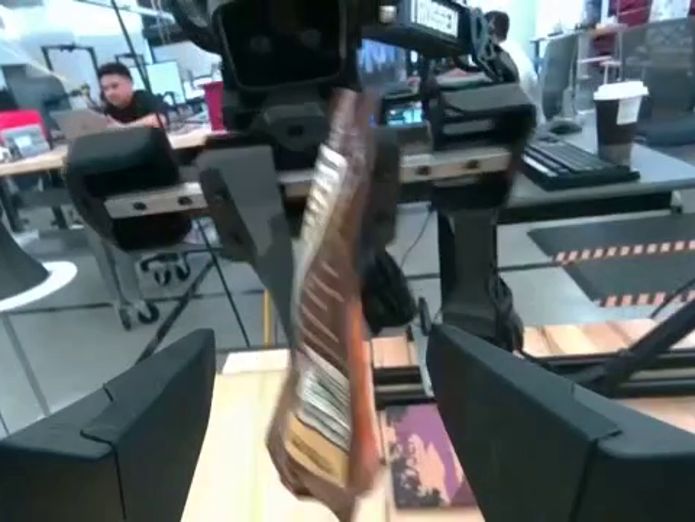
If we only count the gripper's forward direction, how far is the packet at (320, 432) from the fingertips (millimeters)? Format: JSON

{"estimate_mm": 7}

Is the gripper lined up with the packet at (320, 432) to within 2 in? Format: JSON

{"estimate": true}

